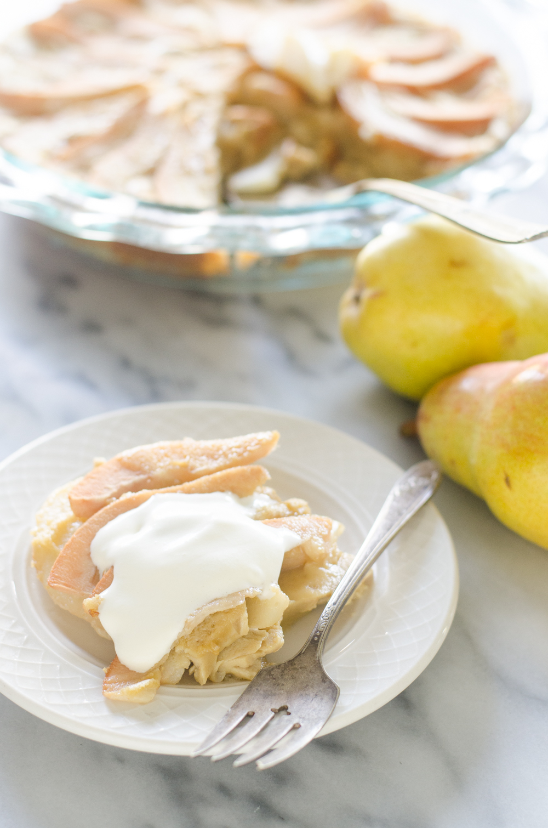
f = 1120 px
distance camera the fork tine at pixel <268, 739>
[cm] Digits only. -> 36.3
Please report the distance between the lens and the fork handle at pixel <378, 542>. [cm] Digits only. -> 43.5
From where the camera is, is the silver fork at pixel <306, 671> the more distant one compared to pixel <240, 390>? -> no
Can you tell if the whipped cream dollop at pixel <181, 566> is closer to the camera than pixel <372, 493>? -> yes
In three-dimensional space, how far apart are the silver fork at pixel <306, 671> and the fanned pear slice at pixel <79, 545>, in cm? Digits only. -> 9.6
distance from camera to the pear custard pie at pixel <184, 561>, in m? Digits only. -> 0.393
